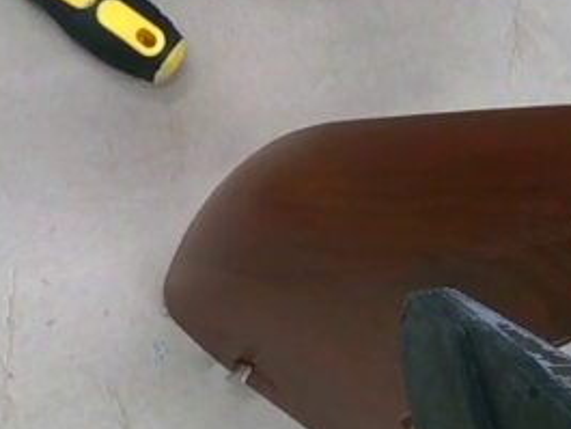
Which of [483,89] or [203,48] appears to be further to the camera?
[483,89]

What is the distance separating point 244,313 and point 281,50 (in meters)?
0.14

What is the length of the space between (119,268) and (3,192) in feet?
0.18

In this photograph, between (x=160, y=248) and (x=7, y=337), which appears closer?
(x=7, y=337)

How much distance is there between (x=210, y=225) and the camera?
321 millimetres

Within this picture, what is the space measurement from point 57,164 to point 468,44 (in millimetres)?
200

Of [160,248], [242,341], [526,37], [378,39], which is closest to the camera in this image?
[242,341]

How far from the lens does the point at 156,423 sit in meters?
0.35

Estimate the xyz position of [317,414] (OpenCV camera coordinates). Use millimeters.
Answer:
(11, 73, 350)

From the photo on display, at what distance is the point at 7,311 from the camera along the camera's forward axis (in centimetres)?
34.1

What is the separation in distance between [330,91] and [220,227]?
0.389ft

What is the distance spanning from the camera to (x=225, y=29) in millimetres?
394

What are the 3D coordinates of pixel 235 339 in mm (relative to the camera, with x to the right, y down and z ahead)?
(-19, 45, 337)

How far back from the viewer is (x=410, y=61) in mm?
423

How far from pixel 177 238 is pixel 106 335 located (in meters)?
0.05

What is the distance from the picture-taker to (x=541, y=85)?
1.464ft

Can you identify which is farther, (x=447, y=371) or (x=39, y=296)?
(x=39, y=296)

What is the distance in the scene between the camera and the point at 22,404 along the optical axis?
337 mm

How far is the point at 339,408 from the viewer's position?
0.33 meters

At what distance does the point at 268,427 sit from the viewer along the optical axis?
14.53 inches

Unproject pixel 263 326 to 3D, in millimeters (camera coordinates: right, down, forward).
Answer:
(-8, 37, 314)

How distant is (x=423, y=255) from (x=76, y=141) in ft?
0.58

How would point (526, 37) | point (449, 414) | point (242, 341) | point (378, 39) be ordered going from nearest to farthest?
1. point (449, 414)
2. point (242, 341)
3. point (378, 39)
4. point (526, 37)
